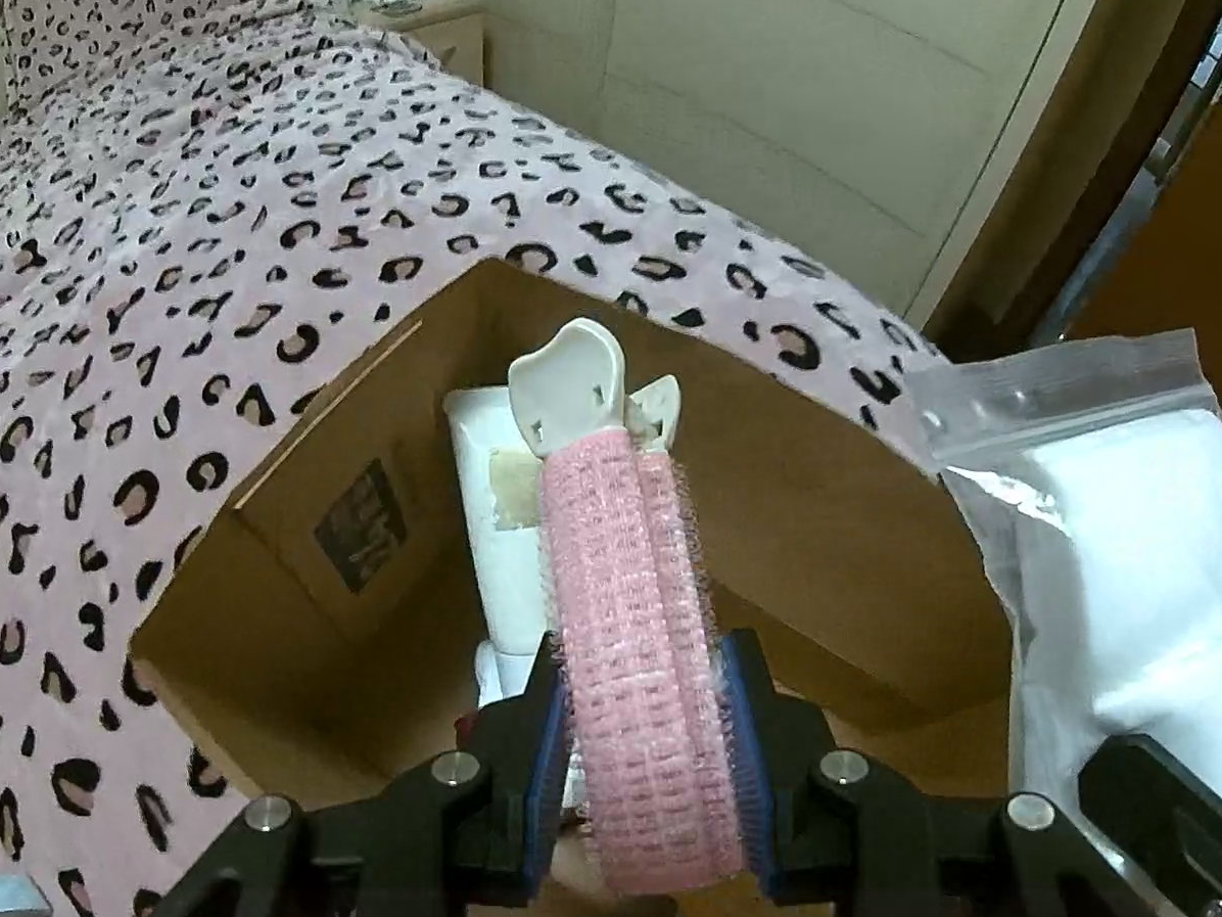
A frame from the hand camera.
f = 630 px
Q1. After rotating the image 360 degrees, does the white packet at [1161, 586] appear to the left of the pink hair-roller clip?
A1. No

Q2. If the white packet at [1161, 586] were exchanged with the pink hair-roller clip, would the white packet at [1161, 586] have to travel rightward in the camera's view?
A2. No

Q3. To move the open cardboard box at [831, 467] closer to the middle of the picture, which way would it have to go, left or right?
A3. Left

